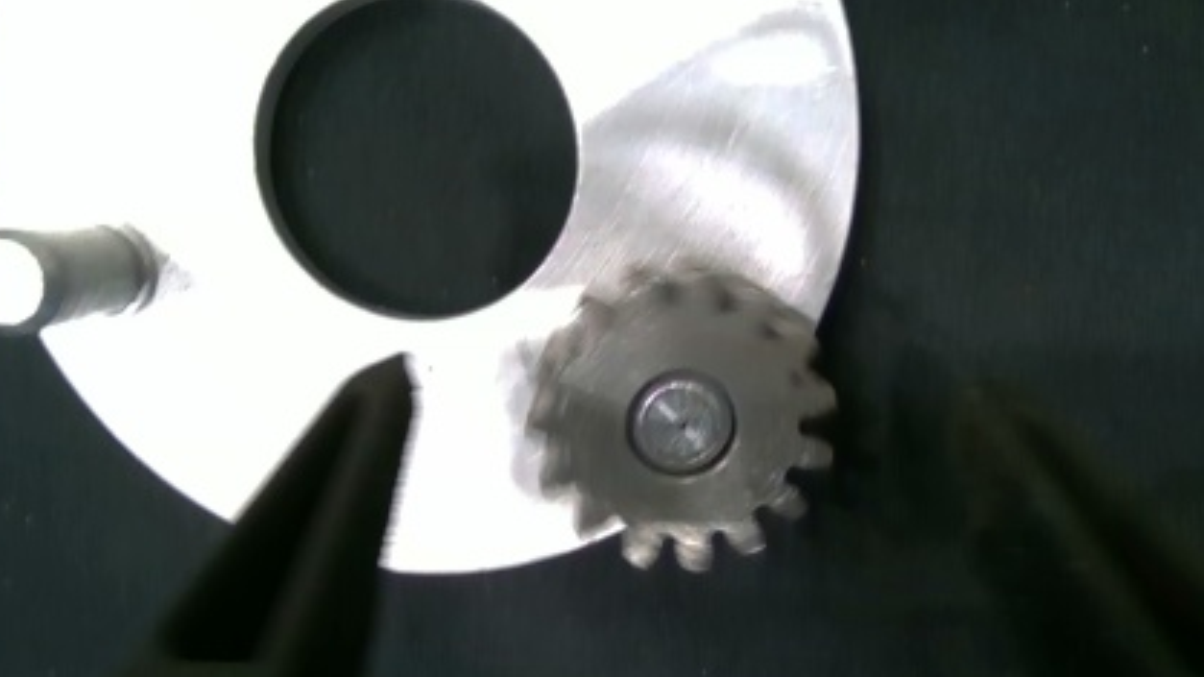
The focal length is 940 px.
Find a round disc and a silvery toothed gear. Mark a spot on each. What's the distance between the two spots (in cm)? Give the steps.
Round disc: pixel (672, 1), depth ~ 14.1 cm
Silvery toothed gear: pixel (678, 387), depth ~ 12.3 cm
Difference in the image plane ~ 5.9 cm
Depth difference = 14.1 - 12.3 = 1.8 cm
Straight-line distance = sqrt(difference in the image plane**2 + depth difference**2) = sqrt(5.9**2 + 1.8**2) = 6.2 cm
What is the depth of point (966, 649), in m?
0.172
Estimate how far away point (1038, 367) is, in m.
0.160
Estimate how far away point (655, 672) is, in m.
0.174
